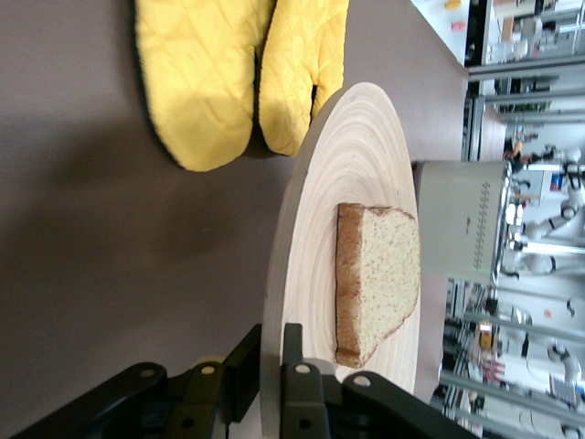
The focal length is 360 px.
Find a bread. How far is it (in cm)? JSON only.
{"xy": [379, 274], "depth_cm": 27.0}
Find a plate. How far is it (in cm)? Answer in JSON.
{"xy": [319, 210], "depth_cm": 21.6}
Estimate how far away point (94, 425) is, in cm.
9.0
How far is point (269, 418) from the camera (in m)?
0.129
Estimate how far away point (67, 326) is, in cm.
18.7
